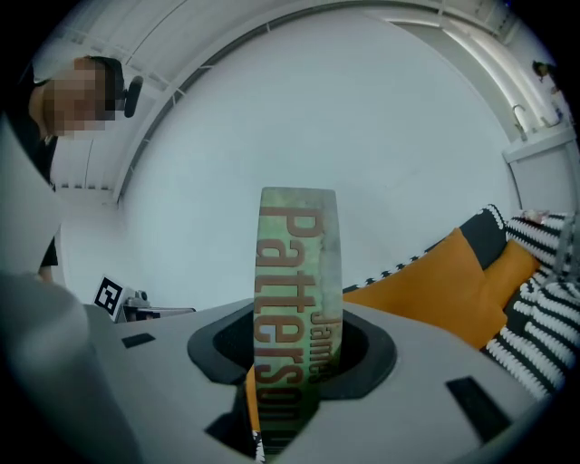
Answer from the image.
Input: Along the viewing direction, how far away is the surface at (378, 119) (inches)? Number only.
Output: 17.4
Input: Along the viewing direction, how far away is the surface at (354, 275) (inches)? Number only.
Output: 20.1
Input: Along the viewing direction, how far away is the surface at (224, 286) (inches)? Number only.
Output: 27.6
